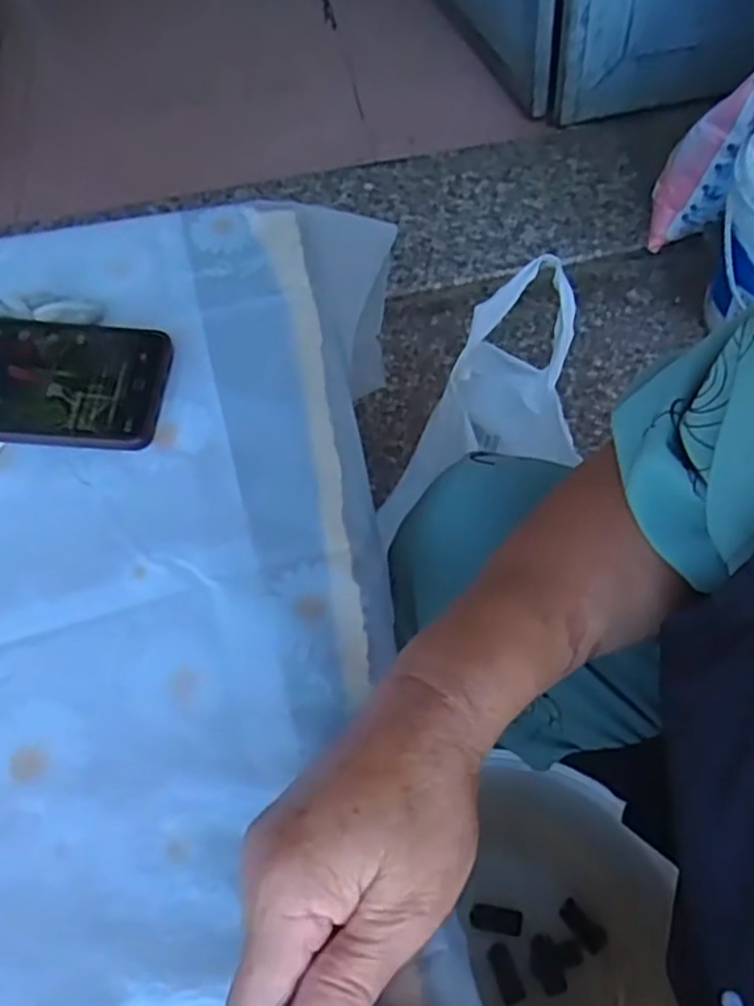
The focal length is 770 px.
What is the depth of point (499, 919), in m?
0.713
